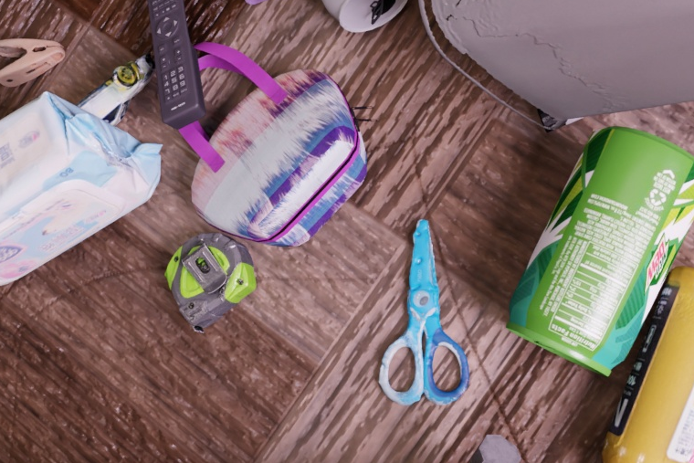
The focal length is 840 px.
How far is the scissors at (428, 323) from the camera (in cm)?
60.1
